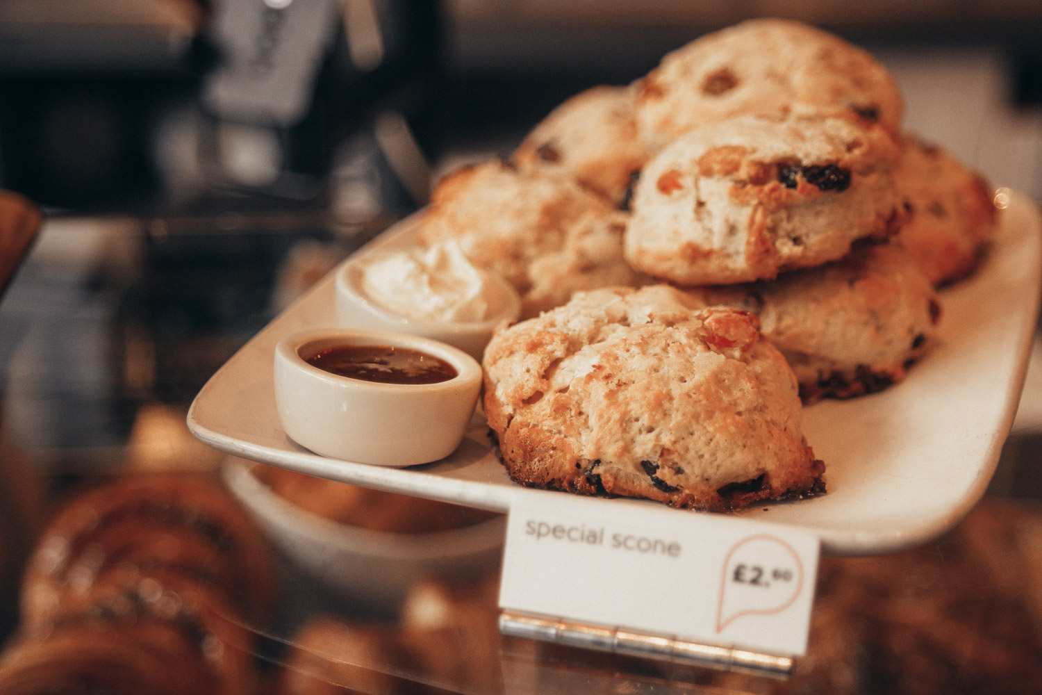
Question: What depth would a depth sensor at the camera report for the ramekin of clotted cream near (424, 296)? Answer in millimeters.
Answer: Somewhere near 381 mm.

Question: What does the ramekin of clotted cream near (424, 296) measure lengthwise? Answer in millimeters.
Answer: 63 mm or so.

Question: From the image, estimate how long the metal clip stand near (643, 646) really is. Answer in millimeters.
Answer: About 73 mm, I think.

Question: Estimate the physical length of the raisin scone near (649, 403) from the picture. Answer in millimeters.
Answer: About 96 mm, I think.

